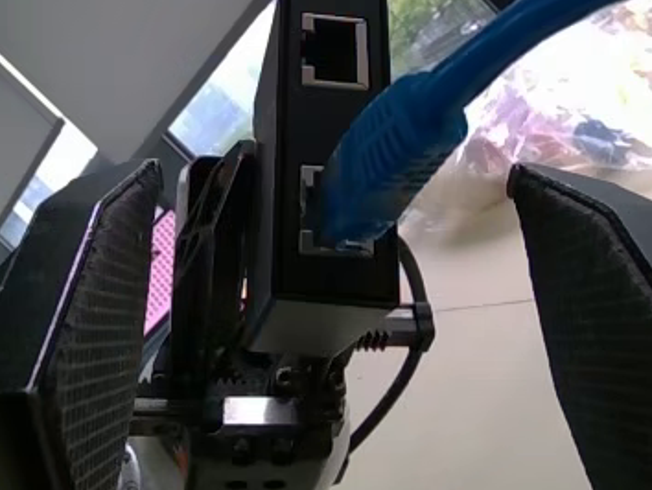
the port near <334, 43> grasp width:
1cm
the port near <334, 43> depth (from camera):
13cm
